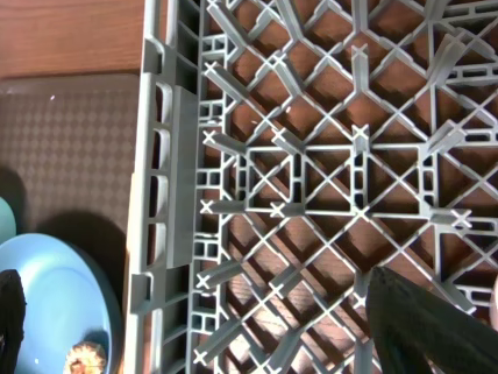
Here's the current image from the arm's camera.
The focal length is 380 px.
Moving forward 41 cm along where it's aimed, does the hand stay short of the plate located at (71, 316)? no
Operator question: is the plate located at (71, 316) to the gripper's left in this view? yes
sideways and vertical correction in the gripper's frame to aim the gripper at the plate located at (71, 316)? 14.4 cm to the left / 26.0 cm down
